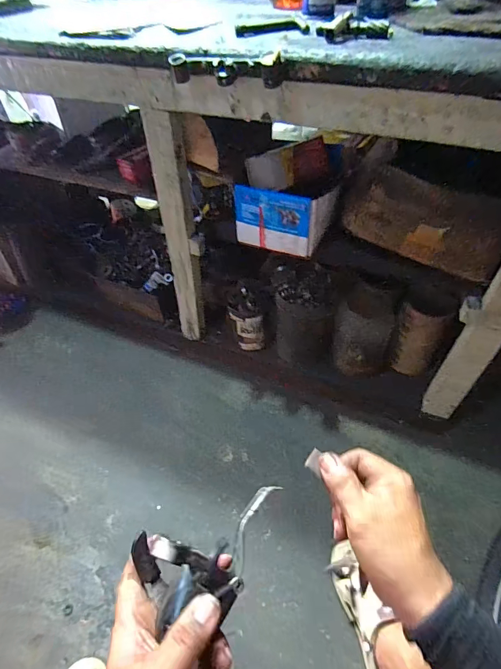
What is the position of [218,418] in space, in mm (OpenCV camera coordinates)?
(-92, 239, 1051)

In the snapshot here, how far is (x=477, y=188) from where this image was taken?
0.628 m

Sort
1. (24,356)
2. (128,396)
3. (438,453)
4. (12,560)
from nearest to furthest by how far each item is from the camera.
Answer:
(12,560) → (438,453) → (128,396) → (24,356)

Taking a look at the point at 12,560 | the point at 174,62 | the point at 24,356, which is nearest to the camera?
the point at 174,62

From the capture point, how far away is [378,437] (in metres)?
1.024

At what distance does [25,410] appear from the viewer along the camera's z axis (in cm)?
108.9

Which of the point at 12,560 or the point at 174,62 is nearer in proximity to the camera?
the point at 174,62

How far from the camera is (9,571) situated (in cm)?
81.5

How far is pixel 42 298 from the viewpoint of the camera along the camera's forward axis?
139.0 cm

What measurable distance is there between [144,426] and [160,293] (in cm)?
39.6

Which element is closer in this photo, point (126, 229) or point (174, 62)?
point (174, 62)

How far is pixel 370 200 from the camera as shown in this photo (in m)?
0.731

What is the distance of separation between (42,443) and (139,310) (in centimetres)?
47.6

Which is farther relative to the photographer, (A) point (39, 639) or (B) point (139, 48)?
(A) point (39, 639)

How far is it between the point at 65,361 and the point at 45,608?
702 mm

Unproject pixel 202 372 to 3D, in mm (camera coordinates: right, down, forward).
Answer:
(-154, 121, 1193)

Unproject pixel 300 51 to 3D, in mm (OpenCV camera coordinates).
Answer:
(75, -427, 561)

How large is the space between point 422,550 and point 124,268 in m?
1.101

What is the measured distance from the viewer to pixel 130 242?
1256 mm

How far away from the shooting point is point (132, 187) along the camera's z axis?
105.3 centimetres

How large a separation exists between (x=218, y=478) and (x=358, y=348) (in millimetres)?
510

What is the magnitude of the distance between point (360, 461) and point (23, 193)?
4.662ft

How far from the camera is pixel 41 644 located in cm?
73.6
